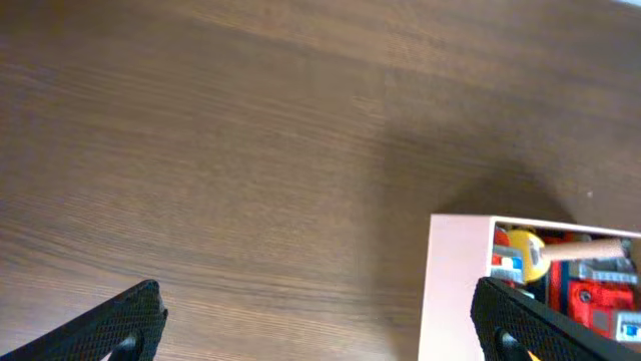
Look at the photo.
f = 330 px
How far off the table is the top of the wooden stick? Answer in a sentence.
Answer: Measured up from the table, the highest point of the wooden stick is at 91 mm.
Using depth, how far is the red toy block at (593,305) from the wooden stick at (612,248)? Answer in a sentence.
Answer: In the real scene, the red toy block at (593,305) and the wooden stick at (612,248) are separated by 58 mm, point to point.
